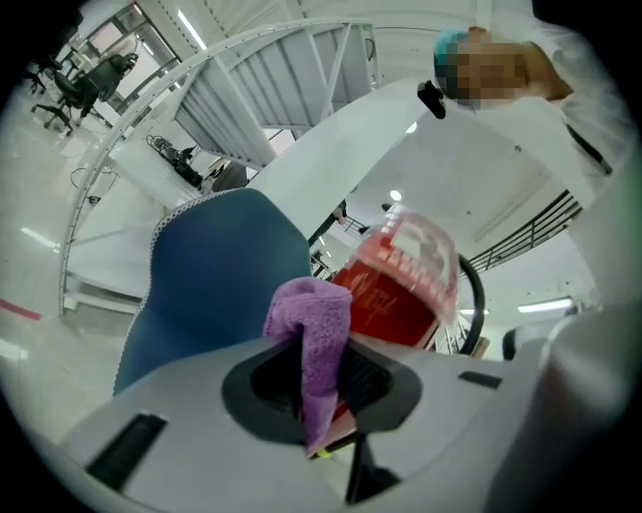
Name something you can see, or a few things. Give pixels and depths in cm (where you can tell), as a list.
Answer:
- cloth (313, 332): 8.1 cm
- extinguisher (396, 295)

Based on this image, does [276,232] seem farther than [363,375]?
Yes

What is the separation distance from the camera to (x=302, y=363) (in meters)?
0.083

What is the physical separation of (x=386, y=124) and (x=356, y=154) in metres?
0.280

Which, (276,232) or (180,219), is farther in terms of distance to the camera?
(276,232)

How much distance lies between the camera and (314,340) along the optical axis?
0.265ft

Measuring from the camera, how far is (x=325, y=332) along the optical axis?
81 millimetres

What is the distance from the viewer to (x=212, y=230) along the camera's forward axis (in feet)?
0.839

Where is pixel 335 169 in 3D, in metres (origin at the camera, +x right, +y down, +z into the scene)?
(0.065, -0.335, 0.530)

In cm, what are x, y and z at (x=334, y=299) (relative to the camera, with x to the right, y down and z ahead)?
(0.9, 2.4, 8.4)

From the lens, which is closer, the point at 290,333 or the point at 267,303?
the point at 290,333

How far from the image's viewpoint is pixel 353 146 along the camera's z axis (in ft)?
1.705

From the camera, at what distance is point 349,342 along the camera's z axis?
8.6cm

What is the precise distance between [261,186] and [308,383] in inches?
21.32

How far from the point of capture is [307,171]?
1.522ft

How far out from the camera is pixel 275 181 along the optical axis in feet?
1.528

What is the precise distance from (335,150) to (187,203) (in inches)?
19.43

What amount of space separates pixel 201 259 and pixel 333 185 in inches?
20.41
